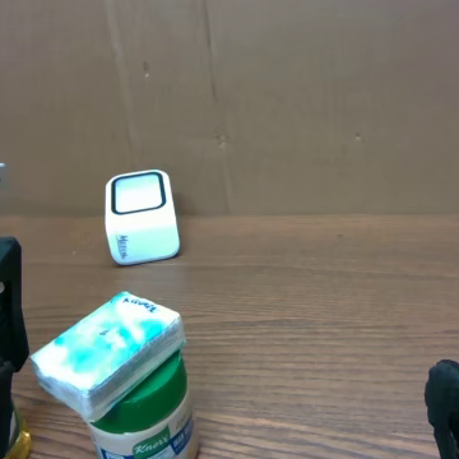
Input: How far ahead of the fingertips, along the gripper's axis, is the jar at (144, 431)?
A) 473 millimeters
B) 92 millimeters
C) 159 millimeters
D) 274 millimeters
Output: B
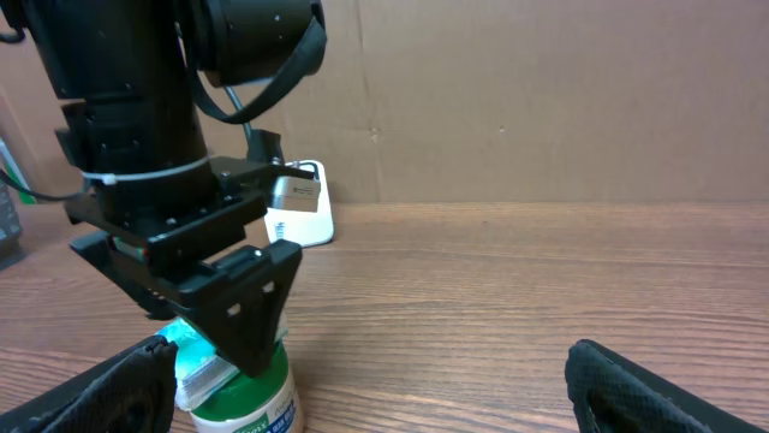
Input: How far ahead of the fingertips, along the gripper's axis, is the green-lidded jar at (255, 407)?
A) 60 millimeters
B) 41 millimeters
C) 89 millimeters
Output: C
